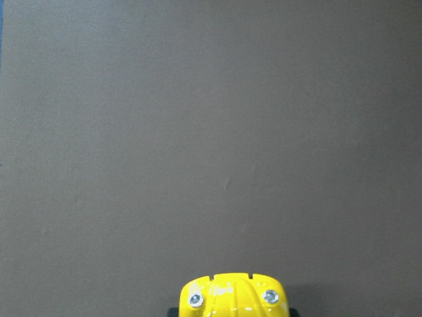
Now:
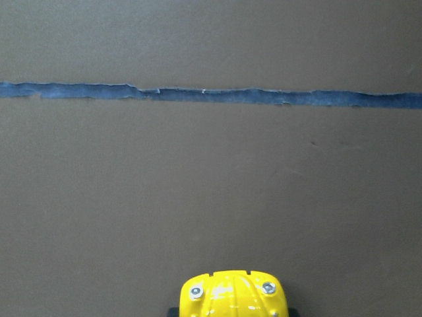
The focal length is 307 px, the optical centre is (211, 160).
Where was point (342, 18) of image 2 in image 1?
[327, 264]
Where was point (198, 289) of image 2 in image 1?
moved
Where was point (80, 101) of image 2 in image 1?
out of view
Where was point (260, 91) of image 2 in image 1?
out of view
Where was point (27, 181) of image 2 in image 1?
out of view
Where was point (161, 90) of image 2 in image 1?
out of view
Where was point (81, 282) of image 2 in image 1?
out of view
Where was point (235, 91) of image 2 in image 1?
out of view
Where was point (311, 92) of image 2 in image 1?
out of view
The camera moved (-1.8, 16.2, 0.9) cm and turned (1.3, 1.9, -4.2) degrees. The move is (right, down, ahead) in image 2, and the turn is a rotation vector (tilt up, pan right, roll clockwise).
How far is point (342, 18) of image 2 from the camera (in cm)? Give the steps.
Match in image 1: (327, 264)
Lens distortion: small
Without the rotation = (327, 264) rotated by (-1.3, -1.9, 4.2) degrees = (308, 278)
Parallax in y = 278 - 18 = 260 px
Pixels from centre = 278 - 160 = 118 px
Depth = (focal length * move down - pixels from centre * move ahead) / parallax = (307 * 16.2 - 118 * 0.9) / 260 = (4973.4 - 106.2) / 260 = 4867.2 / 260 = 18.7 cm
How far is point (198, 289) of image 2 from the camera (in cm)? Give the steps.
Match in image 1: it moved, so can't triangulate
Estimated depth ~ 13.5 cm
